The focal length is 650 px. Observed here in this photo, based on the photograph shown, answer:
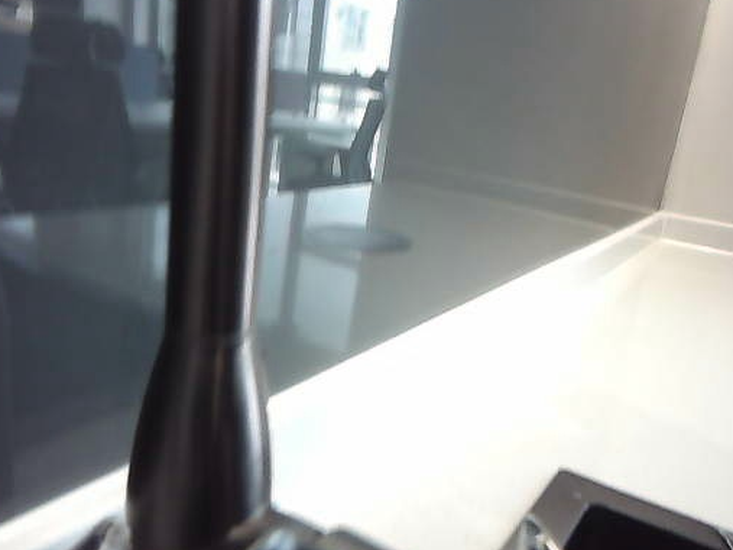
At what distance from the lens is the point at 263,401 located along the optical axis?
18.5cm

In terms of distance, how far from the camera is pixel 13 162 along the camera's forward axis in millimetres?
202

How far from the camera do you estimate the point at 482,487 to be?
0.37 metres

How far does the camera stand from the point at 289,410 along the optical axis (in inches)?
13.40

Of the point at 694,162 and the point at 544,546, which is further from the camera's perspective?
the point at 694,162

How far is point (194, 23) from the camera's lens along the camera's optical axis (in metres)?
0.15

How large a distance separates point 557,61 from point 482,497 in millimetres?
410

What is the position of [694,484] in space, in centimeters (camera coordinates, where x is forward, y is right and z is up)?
(40.0, 20.2, -12.9)

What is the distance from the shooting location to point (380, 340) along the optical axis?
0.44m

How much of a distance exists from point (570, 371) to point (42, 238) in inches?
17.79

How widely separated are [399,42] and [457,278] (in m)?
0.21

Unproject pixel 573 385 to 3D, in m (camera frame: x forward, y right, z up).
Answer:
(0.530, 0.168, -0.090)

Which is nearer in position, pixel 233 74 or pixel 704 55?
pixel 233 74

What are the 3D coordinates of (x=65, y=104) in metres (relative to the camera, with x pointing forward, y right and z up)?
(0.212, -0.095, 0.054)

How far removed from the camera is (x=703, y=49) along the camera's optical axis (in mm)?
1181

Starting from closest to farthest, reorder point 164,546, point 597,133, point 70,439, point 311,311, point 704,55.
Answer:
point 164,546 < point 70,439 < point 311,311 < point 597,133 < point 704,55

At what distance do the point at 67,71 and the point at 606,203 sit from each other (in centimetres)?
79.3

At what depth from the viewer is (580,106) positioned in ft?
2.26

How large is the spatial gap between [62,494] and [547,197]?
0.54 m

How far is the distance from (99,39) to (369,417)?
0.27 m

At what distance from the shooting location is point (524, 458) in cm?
40.8

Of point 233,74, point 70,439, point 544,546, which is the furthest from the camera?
point 70,439

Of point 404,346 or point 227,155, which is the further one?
point 404,346
